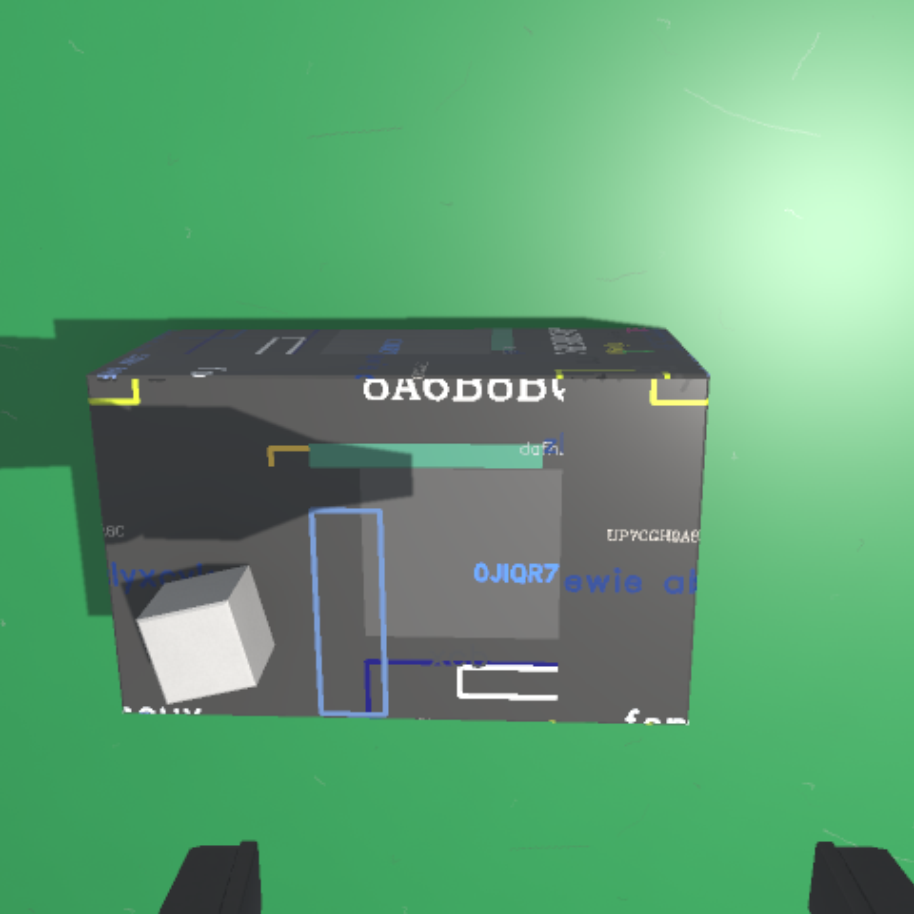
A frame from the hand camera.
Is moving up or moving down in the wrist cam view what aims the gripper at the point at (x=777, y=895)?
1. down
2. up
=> 1
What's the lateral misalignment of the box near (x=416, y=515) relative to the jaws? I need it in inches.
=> 0.7 inches to the left.
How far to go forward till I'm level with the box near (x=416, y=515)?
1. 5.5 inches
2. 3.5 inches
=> 1
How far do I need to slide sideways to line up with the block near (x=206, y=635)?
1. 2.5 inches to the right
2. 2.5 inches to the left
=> 2
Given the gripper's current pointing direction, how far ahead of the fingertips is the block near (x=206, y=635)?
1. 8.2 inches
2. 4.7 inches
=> 2
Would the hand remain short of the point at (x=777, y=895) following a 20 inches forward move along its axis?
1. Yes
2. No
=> 2
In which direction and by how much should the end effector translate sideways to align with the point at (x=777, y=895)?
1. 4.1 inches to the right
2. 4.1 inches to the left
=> 1
